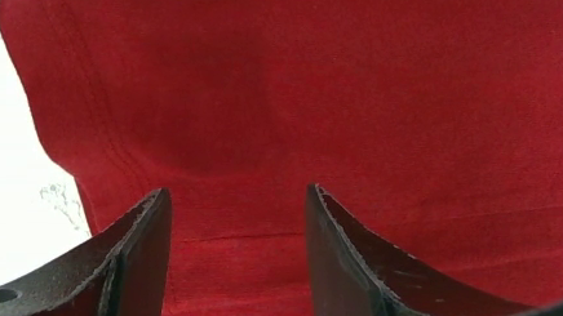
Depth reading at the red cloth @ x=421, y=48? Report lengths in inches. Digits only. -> 6.5
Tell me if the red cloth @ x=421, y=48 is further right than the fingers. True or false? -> True.
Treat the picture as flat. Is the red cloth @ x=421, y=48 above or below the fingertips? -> Above.
